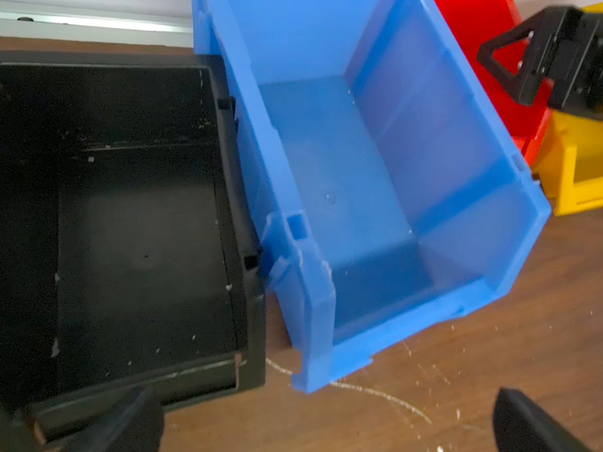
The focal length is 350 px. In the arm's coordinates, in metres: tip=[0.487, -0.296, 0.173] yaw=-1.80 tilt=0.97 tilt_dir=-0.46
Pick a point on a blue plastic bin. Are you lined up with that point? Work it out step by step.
Blue plastic bin: at (398, 205)
Spot straight below the gripper: (256, 392)
Gap right in the image: about 0.124 m
Gap up in the image: about 0.140 m
Image right, in the arm's axes = (cos(yaw), sin(yaw)) = (cos(-1.80), sin(-1.80)) = (-0.227, -0.974)
Image up, in the arm's axes = (-sin(yaw), cos(yaw)) = (0.974, -0.227)
Move = gap right * image right + gap up * image up = 0.124 * (-0.227, -0.974) + 0.140 * (0.974, -0.227) = (0.108, -0.153) m
Target = tip + move = (0.487, -0.296) + (0.108, -0.153) = (0.595, -0.449) m
Length of the move = sqrt(0.108^2 + (-0.153)^2) = 0.187 m
Lined up (within 0.02 m)? 0.187 >= 0.02, so no
